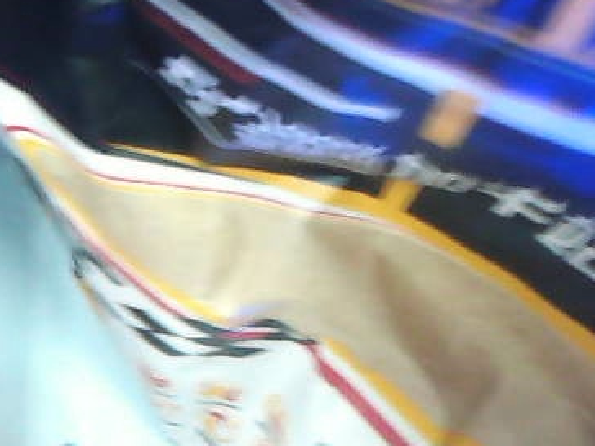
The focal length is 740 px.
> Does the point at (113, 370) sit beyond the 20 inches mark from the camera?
No.
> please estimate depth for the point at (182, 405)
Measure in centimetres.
About 31.0 centimetres.
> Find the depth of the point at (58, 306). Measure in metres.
About 0.346 metres.
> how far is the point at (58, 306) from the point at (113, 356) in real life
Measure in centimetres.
About 3.7 centimetres.
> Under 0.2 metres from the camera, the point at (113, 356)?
No.
